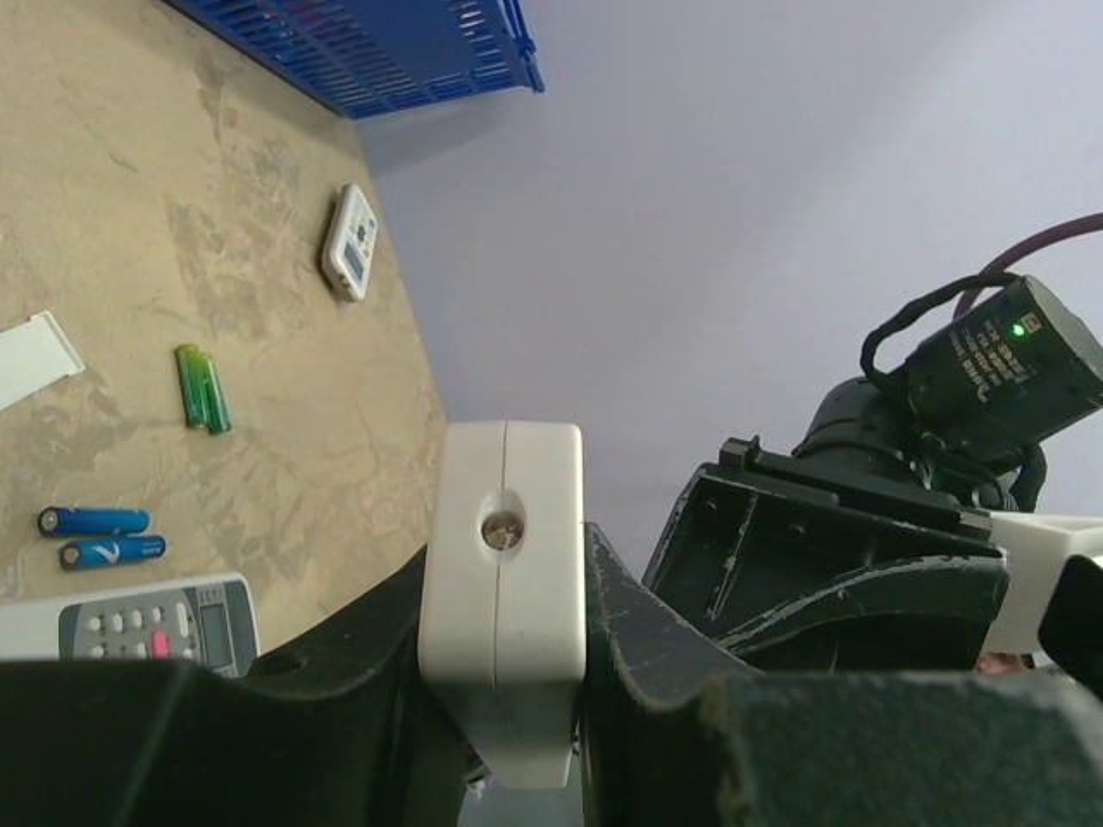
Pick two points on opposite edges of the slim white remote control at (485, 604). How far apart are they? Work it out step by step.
True span: about 1.9 cm
Edge pixels: (421, 604), (585, 604)
Span in the image = 585 - 421 = 164 px
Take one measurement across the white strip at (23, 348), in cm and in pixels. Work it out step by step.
True span: about 2.4 cm
Edge pixels: (13, 328), (42, 387)
Span in the image = sqrt((42 - 13)^2 + (387 - 328)^2) = 66 px
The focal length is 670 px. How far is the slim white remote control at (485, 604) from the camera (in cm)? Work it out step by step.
Depth = focal length * true span / span in the image = 670 * 1.9 / 164 = 7.8 cm
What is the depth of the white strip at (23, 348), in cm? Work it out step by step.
Depth = focal length * true span / span in the image = 670 * 2.4 / 66 = 24.4 cm
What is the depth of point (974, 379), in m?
0.25
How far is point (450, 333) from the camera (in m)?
0.79
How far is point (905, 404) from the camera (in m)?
0.29
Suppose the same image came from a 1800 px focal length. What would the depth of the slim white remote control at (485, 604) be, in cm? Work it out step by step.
Depth = focal length * true span / span in the image = 1800 * 1.9 / 164 = 20.9 cm
